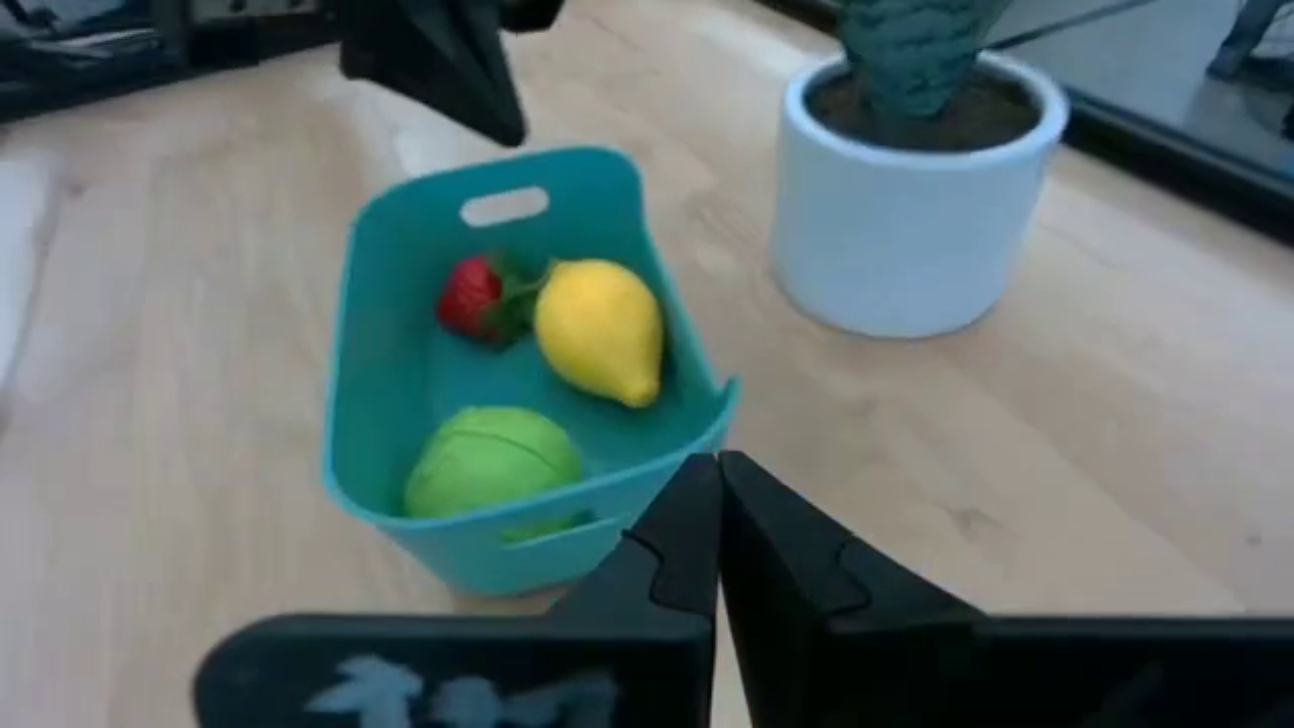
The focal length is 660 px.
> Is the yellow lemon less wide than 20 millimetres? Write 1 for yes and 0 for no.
0
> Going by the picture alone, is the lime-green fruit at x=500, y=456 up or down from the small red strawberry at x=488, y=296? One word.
down
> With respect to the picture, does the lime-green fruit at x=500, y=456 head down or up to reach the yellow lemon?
up
